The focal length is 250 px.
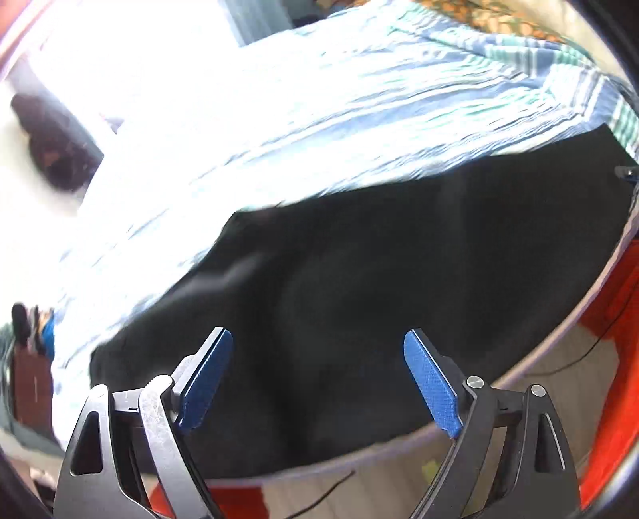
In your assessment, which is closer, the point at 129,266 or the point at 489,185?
the point at 489,185

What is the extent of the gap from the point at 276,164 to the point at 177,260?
0.20 meters

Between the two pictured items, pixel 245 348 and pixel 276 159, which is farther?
pixel 276 159

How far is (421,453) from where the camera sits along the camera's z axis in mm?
138

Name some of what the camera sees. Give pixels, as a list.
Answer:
- orange-red rug (623,288)
- thin dark cable (578,359)

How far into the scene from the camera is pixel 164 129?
2.226 feet

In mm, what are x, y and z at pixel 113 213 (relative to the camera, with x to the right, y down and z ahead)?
(-548, -136, 487)

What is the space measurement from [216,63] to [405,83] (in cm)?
121.4

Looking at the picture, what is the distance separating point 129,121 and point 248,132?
1260 millimetres

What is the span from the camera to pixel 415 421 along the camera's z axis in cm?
15.3

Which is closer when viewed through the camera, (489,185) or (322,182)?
(489,185)

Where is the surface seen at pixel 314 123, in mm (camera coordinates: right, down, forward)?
(-3, -239, 370)

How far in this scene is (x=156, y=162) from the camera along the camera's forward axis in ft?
1.72

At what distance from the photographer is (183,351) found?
237 millimetres

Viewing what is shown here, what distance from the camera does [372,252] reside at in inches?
8.85

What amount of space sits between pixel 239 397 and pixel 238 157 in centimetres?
36.4

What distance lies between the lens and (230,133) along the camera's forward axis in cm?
43.9

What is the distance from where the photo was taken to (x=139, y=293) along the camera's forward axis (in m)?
0.30
